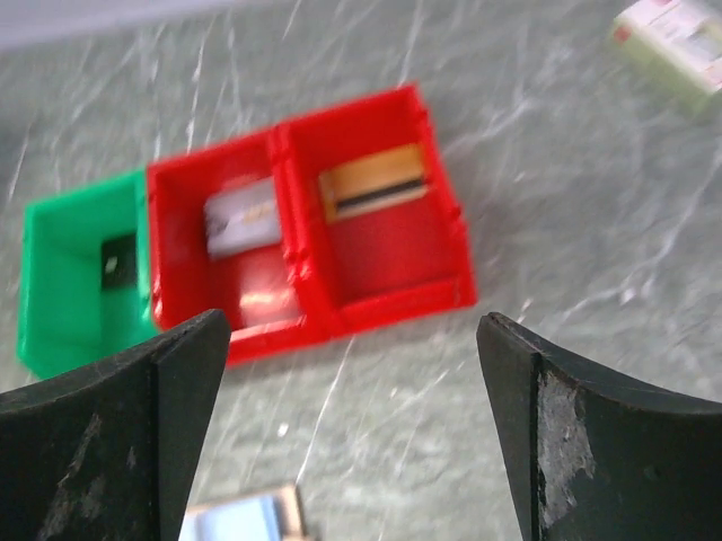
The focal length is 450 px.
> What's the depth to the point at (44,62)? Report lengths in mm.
I'd estimate 567 millimeters.
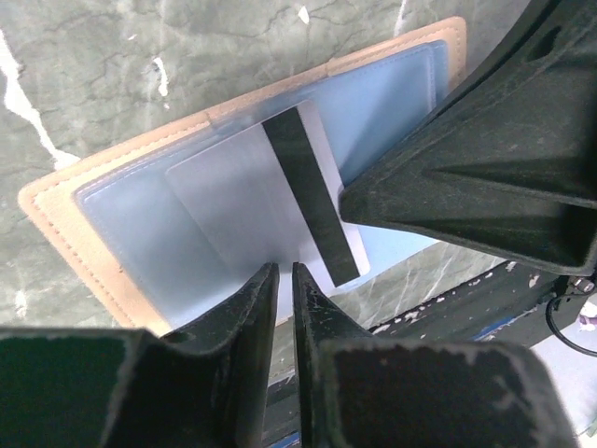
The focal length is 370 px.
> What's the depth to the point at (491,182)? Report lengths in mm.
I'd estimate 110 millimeters.
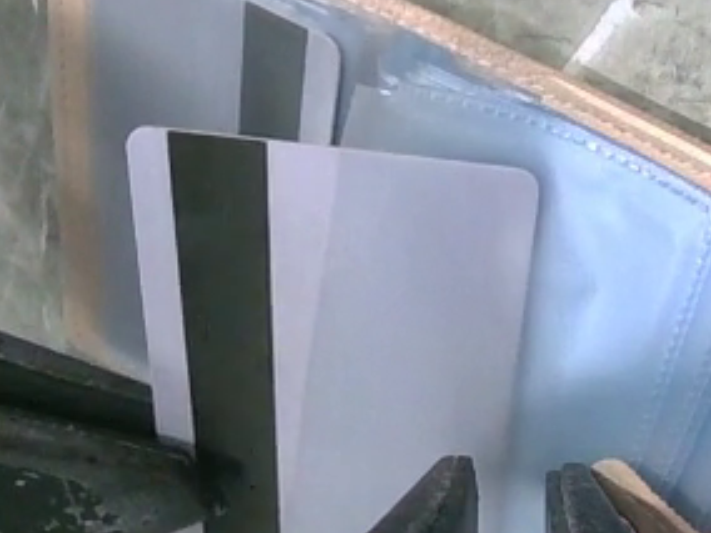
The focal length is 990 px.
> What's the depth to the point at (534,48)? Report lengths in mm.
I'd estimate 134 millimeters.
